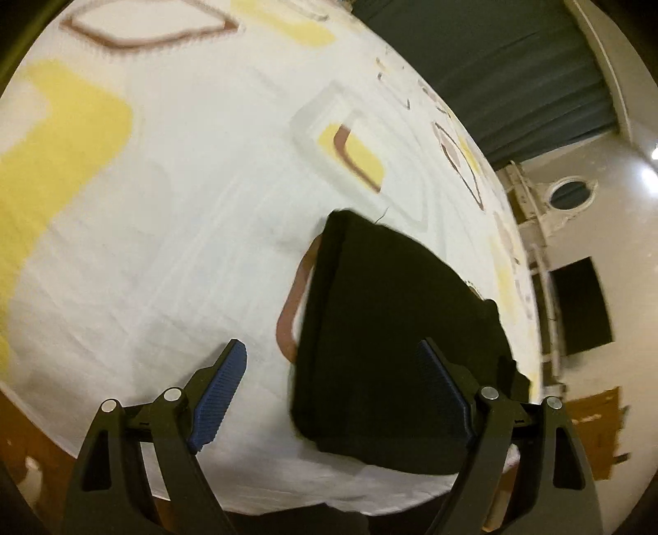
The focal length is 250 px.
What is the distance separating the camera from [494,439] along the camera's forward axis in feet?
0.152

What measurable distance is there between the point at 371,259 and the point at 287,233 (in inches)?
2.30

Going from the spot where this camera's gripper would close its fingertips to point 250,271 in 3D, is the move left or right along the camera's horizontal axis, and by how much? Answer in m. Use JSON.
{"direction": "left", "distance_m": 0.044}

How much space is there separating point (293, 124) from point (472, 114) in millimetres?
3058

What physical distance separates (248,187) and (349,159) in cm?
12.5

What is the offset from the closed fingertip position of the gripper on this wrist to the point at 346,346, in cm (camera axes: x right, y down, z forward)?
(0.9, 0.7, 1.3)

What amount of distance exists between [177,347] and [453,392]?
0.376 feet

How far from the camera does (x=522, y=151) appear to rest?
2.252m

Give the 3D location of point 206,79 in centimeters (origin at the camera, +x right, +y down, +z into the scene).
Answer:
(-10.4, -16.3, 14.4)

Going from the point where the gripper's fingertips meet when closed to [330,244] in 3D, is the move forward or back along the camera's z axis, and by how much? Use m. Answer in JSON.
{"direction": "forward", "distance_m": 0.032}

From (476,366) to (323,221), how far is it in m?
0.251

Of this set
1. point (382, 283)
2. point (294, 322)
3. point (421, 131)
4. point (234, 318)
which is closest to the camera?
point (234, 318)

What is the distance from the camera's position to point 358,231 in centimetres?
16.8

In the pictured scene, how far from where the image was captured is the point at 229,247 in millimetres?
128

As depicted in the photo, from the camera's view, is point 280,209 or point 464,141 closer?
point 280,209

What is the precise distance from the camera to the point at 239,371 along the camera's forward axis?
0.334 feet

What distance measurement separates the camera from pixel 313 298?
150 mm

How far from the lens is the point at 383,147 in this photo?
29.3 cm

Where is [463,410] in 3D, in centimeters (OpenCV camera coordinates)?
(4.2, 4.3, 6.3)

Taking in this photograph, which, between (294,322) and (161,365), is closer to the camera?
(161,365)

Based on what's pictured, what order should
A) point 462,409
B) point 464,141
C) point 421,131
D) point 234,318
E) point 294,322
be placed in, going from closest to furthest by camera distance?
point 462,409, point 234,318, point 294,322, point 421,131, point 464,141

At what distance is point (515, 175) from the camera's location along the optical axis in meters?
2.255

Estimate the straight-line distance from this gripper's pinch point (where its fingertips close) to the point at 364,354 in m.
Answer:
0.030

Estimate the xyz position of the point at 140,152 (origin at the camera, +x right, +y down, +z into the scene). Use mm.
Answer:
(-110, -71, 101)

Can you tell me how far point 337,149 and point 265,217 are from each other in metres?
0.123

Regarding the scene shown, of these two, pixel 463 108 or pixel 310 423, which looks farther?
pixel 463 108

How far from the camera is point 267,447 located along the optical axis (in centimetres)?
10.6
